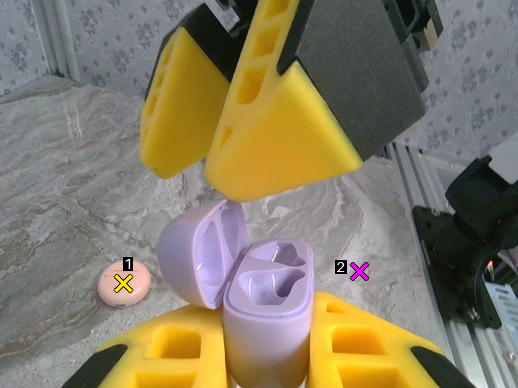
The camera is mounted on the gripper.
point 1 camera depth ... 31 centimeters
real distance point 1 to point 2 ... 27 centimeters
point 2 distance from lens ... 40 centimeters
